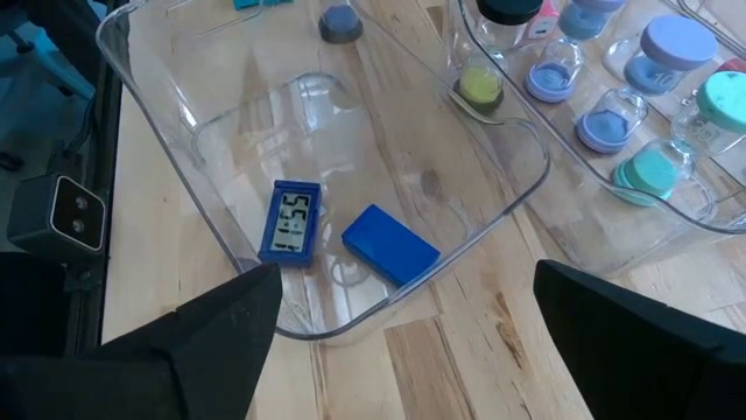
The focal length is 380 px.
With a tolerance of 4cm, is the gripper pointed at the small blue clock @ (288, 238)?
no
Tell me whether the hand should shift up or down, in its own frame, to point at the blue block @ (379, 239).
In the tool frame, the vertical direction toward the blue block @ (379, 239) is down.
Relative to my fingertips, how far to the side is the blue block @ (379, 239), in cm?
1.2cm left to line up with the blue block @ (379, 239).
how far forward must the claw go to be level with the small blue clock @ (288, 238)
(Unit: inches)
5.7in or so.
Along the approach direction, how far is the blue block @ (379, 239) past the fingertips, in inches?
Roughly 5.6in ahead of the tips.
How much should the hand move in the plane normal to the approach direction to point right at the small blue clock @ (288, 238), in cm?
In the end effector's frame, pointing the fingers straight at the small blue clock @ (288, 238) calls for a shift of 7.5cm left and 5.5cm down.
